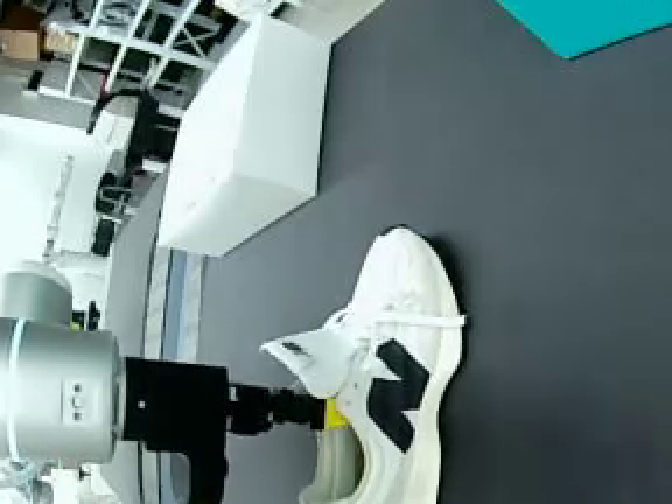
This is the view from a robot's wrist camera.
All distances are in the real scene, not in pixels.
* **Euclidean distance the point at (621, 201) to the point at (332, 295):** 39.0 centimetres.
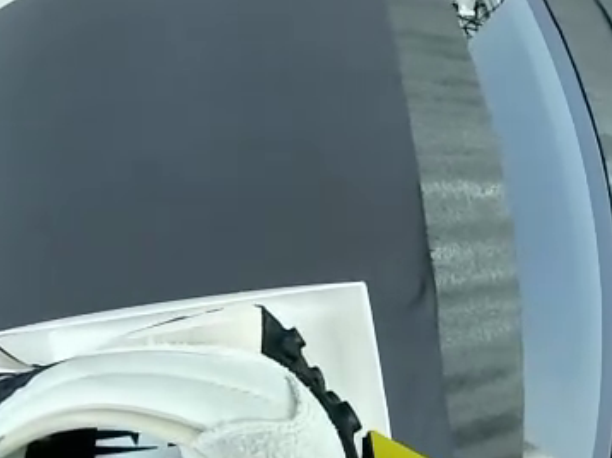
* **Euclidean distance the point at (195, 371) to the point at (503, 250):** 43.0 centimetres.
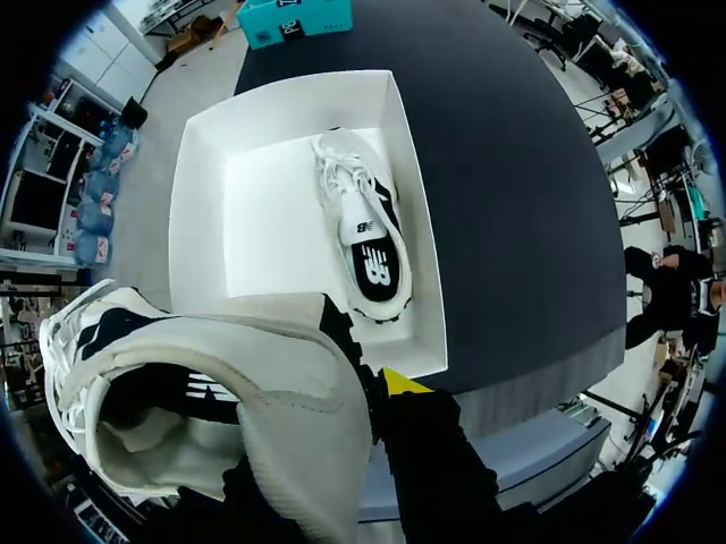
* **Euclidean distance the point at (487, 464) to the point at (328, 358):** 55.1 centimetres.
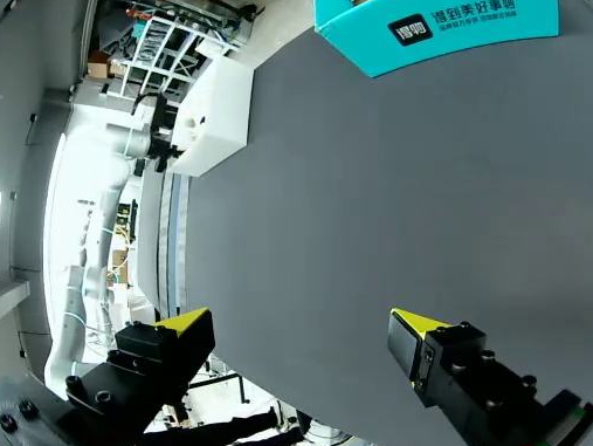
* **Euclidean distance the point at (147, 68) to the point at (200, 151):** 383.2 centimetres.
